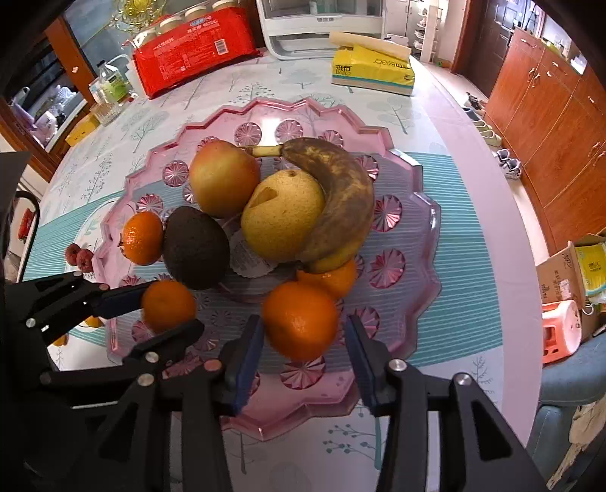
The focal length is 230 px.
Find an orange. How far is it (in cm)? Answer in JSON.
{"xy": [299, 315], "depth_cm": 11.7}
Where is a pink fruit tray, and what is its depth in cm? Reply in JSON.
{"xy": [396, 286], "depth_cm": 13.1}
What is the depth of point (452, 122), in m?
0.254
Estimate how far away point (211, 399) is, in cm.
6.0
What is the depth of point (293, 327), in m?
0.115
